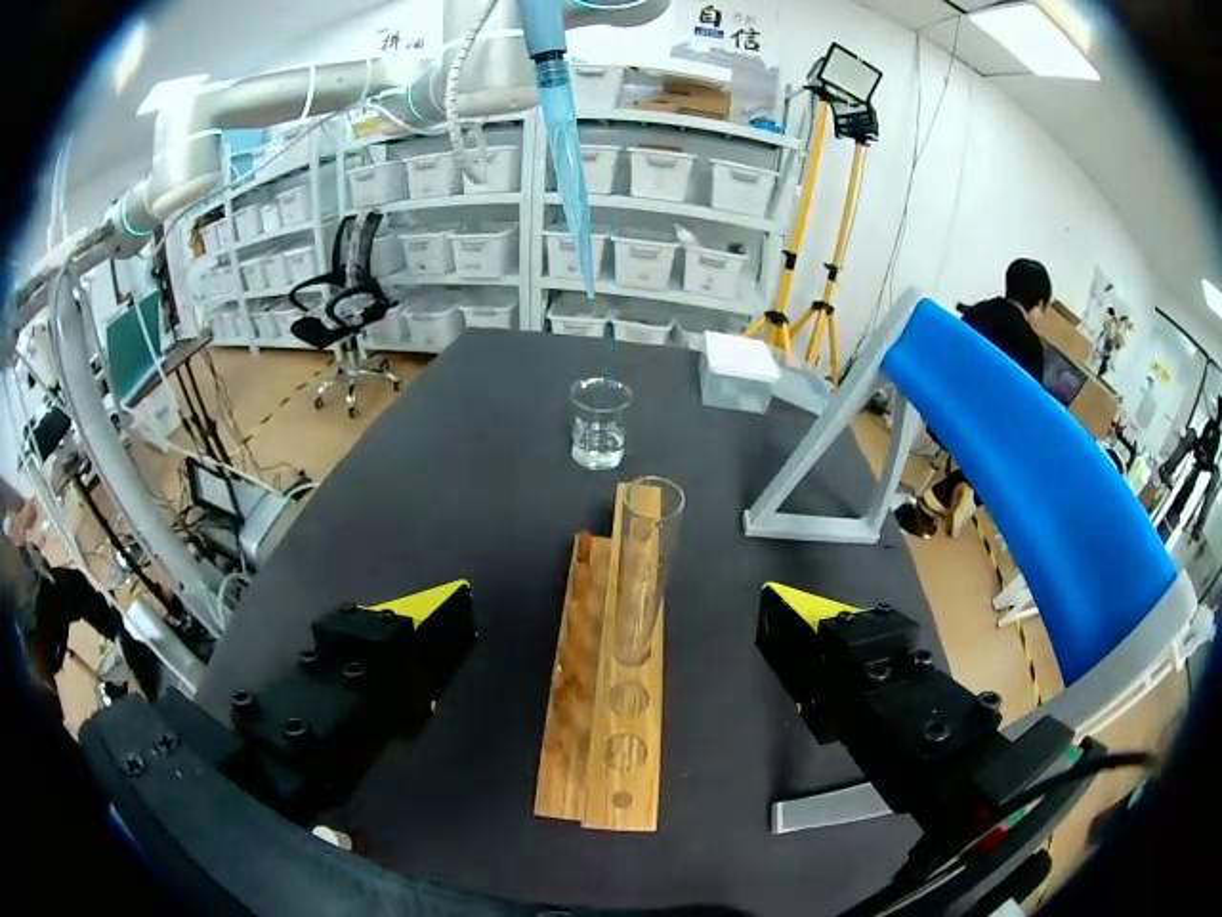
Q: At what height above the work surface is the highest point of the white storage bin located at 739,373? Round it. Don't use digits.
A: seven centimetres
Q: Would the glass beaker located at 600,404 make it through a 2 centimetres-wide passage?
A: no
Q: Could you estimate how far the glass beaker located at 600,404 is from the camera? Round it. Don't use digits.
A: forty-three centimetres
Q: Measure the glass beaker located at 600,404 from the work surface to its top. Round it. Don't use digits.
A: eight centimetres
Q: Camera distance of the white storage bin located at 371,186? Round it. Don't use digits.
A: one hundred forty-six centimetres
